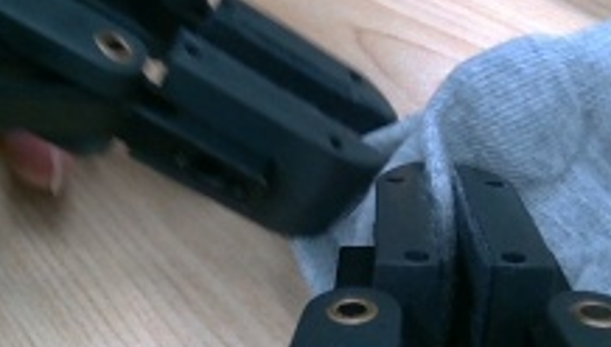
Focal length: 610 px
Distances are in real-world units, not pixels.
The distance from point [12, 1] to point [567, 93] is 3 in.
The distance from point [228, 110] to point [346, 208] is 1 in.
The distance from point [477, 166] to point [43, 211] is 4 in.
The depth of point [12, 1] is 3 in.
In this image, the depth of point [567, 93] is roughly 3 in.
